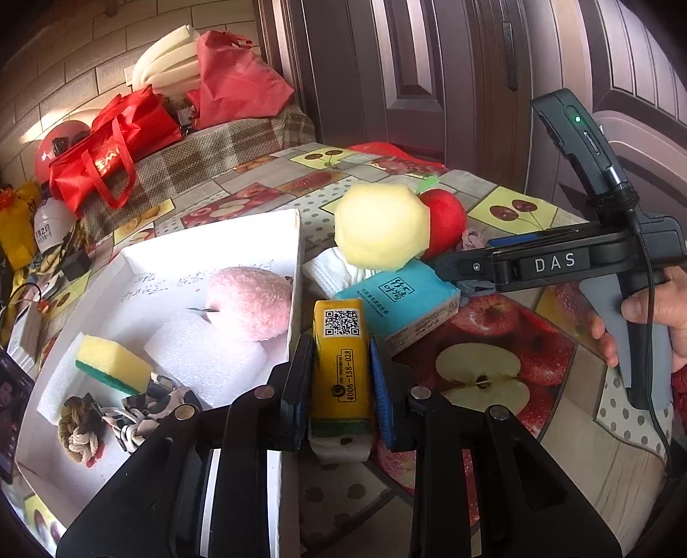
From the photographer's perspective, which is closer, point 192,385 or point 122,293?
point 192,385

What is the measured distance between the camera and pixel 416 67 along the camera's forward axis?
531 mm

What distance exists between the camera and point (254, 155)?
652 millimetres

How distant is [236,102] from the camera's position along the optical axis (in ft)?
1.800

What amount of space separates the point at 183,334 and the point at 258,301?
0.070 metres

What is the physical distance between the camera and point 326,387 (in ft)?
0.330

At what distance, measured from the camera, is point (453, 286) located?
0.537ft

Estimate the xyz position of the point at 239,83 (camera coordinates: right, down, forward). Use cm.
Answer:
(-26.9, -53.3, 52.7)

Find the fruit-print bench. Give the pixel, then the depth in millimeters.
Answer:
[507, 326], 161 millimeters

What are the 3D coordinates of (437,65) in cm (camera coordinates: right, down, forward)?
(25.4, -56.2, 48.1)

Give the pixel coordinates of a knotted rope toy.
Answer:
(80,429)

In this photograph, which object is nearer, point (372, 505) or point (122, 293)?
point (372, 505)

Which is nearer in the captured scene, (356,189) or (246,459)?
(246,459)

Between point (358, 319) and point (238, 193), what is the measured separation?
41.8 cm

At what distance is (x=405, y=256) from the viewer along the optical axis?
0.172 m

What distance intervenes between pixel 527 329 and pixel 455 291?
68 mm

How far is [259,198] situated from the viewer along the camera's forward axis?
396mm

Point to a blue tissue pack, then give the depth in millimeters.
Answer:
(397, 303), 158 millimeters

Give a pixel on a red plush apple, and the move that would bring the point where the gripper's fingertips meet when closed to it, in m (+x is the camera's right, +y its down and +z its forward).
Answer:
(447, 217), offset (0.084, -0.084, 0.058)

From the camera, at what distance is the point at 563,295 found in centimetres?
16.9

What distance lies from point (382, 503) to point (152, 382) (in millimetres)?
147

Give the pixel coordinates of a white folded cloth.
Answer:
(329, 271)
